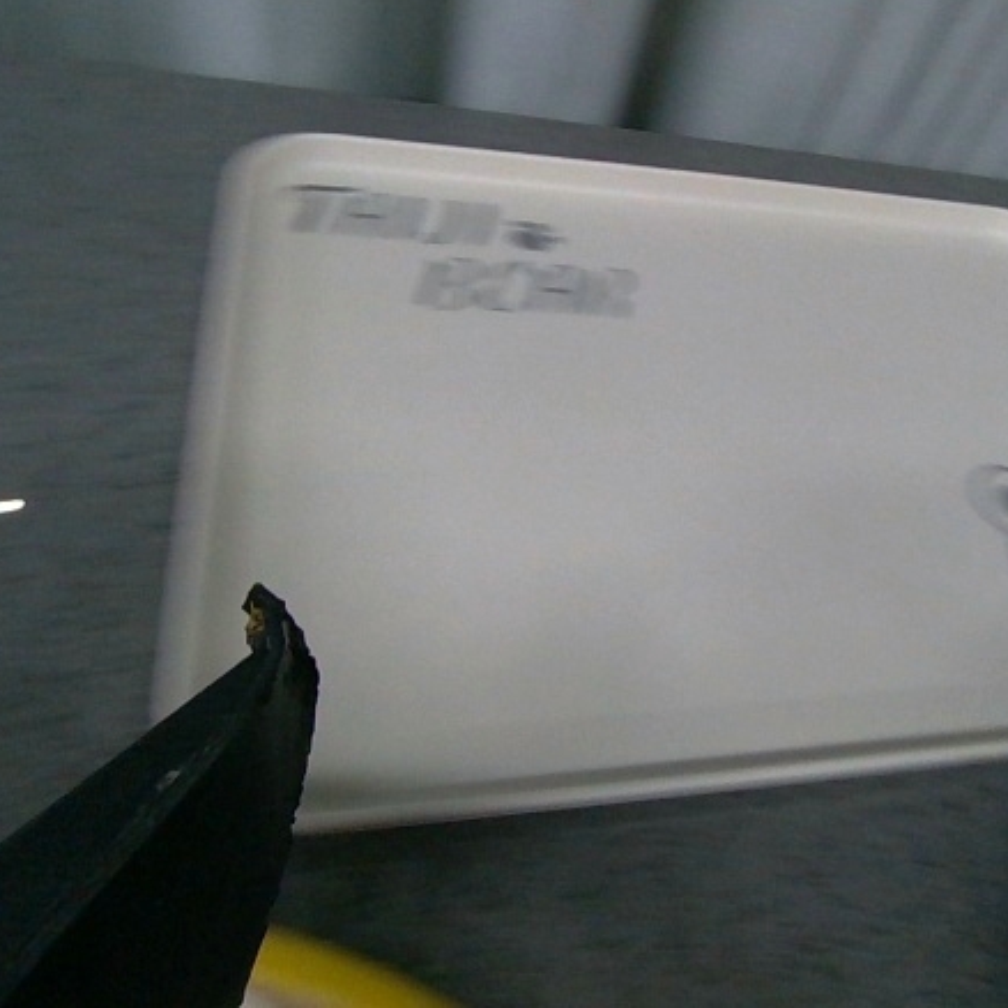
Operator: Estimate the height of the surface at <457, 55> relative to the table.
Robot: 0.021 m
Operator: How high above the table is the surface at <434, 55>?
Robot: 0.016 m
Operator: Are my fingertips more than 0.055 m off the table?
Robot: yes
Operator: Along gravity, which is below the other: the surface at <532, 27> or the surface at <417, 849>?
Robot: the surface at <417, 849>
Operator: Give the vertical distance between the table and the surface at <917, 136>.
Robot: 0.020 m
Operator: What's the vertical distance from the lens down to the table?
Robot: 0.214 m
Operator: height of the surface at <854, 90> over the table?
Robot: 0.041 m
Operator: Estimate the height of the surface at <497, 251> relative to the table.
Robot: 0.000 m
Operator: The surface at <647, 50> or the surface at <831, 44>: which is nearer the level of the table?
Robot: the surface at <647, 50>
